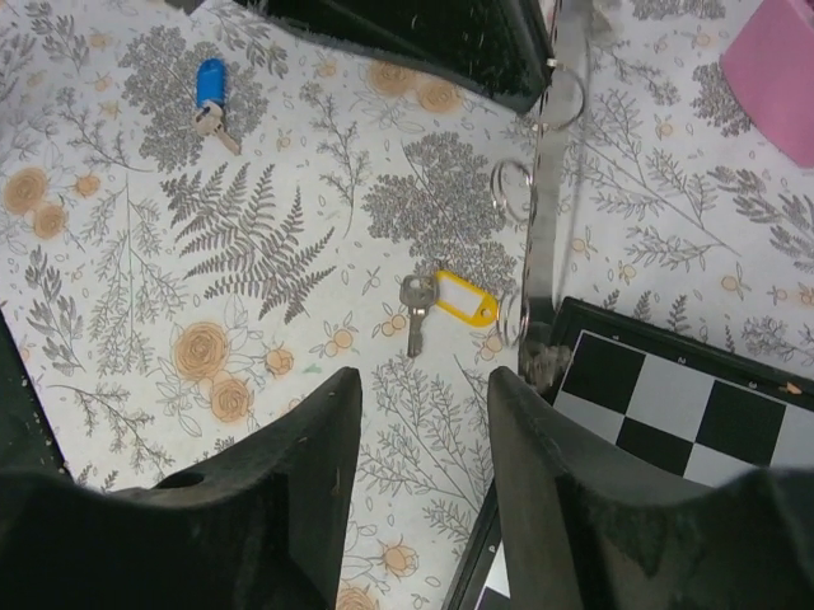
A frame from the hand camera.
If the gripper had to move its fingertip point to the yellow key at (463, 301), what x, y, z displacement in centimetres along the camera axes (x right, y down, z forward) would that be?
(2.4, -2.4, 19.0)

